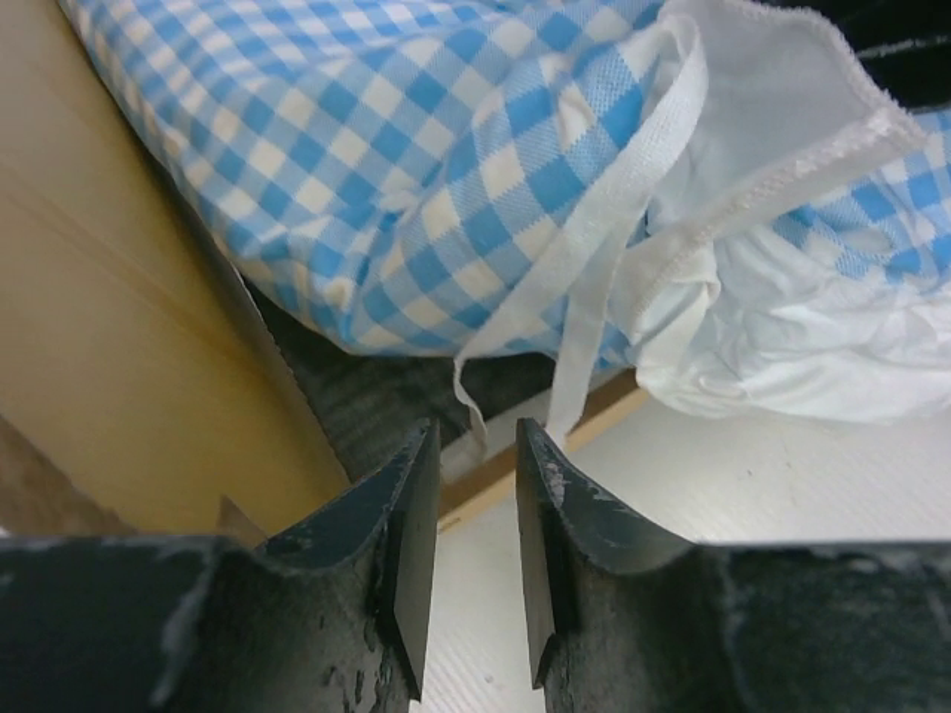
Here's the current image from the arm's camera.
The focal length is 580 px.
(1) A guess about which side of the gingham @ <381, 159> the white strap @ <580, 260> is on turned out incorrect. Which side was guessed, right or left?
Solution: left
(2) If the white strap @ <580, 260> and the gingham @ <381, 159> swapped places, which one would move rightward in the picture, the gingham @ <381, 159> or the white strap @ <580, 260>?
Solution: the gingham
